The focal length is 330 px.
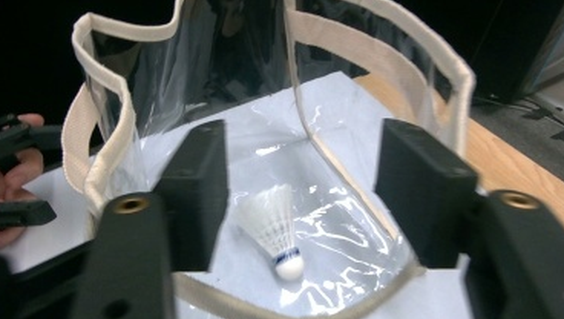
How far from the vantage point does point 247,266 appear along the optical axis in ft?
1.032

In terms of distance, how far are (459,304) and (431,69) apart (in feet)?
0.671

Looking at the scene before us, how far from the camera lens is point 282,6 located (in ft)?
0.930

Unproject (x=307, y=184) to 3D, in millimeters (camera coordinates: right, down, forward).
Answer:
(28, 28, 374)

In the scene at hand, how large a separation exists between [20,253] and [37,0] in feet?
1.075

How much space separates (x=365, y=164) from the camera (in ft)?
1.254

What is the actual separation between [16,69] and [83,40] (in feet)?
1.129

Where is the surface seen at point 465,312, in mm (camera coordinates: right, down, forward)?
(150, 125, 274)

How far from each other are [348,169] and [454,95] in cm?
23.2

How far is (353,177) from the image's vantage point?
1.223ft

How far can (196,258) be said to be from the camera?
0.083m

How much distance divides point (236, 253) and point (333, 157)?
0.514 ft

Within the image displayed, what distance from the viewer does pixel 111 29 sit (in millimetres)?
234

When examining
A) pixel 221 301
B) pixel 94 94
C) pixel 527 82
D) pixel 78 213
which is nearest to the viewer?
pixel 221 301

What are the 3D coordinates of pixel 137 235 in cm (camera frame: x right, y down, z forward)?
(-2.8, 1.5, 6.4)

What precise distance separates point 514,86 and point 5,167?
1625 millimetres

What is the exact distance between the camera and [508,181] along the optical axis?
38.0 centimetres

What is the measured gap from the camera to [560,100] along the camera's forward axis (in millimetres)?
1450

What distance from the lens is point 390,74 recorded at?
0.248 meters

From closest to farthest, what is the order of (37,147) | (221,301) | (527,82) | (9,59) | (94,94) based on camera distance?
(221,301) → (94,94) → (37,147) → (9,59) → (527,82)

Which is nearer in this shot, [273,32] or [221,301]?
[221,301]

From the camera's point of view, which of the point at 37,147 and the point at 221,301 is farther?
the point at 37,147

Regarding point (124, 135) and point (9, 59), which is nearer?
point (124, 135)
